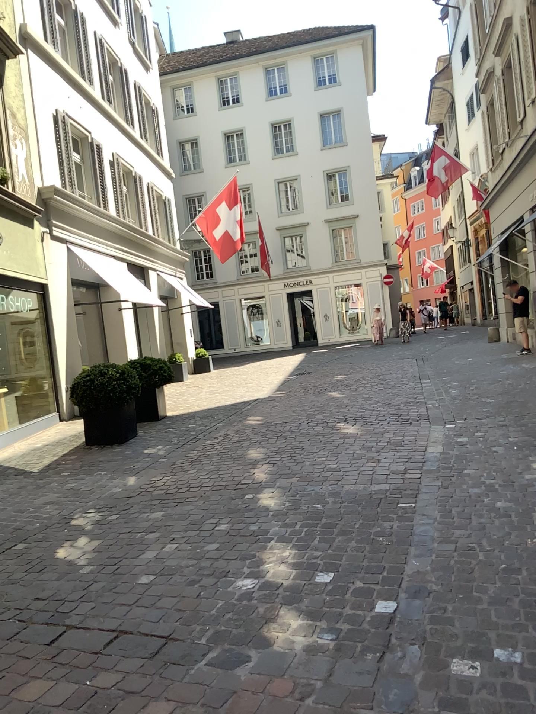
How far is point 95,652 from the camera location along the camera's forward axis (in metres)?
2.46

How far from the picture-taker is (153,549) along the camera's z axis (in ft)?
11.7

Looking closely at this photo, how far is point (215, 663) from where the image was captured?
7.47 ft

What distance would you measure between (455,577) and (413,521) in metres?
0.76

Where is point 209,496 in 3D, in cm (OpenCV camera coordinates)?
(-46, 108, 452)

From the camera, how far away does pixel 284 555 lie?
3227 mm

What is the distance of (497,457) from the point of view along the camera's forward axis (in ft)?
15.4

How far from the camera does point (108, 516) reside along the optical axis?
438 cm

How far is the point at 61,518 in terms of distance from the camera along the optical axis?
4.47 meters

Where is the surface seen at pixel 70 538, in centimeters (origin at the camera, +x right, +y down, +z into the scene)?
(-134, 124, 398)

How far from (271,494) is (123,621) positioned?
1.86m

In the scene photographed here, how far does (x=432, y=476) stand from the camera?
172 inches

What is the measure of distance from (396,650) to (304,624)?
16.3 inches

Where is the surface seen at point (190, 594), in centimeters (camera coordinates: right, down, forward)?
(-39, 117, 288)

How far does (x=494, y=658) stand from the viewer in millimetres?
2135
